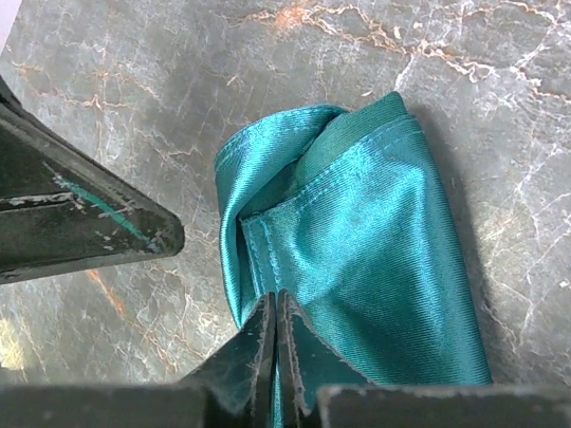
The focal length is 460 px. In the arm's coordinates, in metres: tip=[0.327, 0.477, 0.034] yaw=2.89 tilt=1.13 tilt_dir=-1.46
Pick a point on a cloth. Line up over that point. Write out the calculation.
Cloth: at (338, 229)
Where the gripper would land: (315, 304)
Offset right in the picture ≈ 0.021 m
Offset up in the picture ≈ 0.023 m
Picture right, in the arm's axes = (cos(yaw), sin(yaw)) = (cos(2.89), sin(2.89)) = (-0.969, 0.249)
Picture up, in the arm's axes = (-sin(yaw), cos(yaw)) = (-0.249, -0.969)
Move = offset right × picture right + offset up × picture up = 0.021 × (-0.969, 0.249) + 0.023 × (-0.249, -0.969) = (-0.026, -0.017) m
New position = tip + move = (0.327, 0.477) + (-0.026, -0.017) = (0.301, 0.460) m
Distance to move = √((-0.026)² + (-0.017)²) = 0.031 m
Lined up before the move (within 0.02 m)? 0.031 ≥ 0.02, so no
